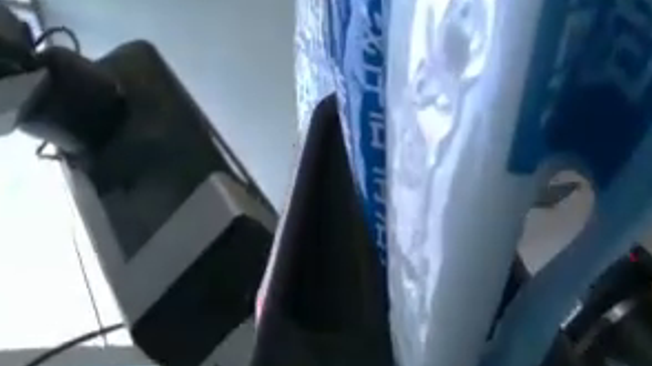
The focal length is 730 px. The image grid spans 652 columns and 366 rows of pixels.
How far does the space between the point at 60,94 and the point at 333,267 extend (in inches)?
22.07

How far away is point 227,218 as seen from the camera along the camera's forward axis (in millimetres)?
548

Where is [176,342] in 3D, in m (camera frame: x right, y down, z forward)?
(-0.116, 0.124, 0.565)

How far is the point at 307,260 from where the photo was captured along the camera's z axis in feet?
0.297

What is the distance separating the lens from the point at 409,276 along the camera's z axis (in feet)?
0.221

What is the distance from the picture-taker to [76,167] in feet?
2.148

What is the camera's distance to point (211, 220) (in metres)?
0.554

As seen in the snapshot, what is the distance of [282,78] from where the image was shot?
178.9 centimetres

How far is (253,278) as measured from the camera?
559mm

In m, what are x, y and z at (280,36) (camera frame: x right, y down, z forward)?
(-0.115, -0.372, 1.819)

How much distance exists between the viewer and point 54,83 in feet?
1.941

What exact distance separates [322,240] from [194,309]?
48.7cm

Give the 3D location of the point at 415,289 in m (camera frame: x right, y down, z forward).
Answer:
(0.008, 0.010, 0.066)

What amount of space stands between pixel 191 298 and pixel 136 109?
18.6 centimetres

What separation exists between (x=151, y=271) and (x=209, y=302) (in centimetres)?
5.3

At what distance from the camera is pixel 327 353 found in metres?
0.084

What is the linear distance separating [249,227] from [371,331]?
467 millimetres
